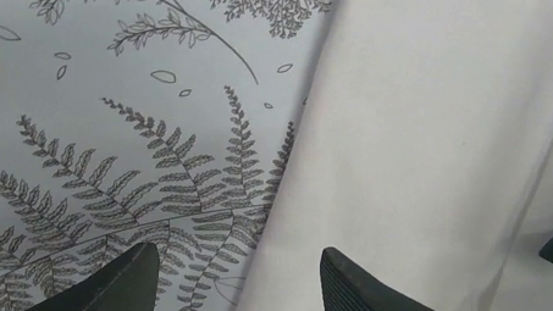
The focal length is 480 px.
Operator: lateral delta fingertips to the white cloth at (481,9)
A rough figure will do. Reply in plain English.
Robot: The side offset from the fingertips to the white cloth at (481,9) works out to 0.09 m right.
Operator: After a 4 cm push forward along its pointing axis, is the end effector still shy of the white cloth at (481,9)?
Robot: Yes.
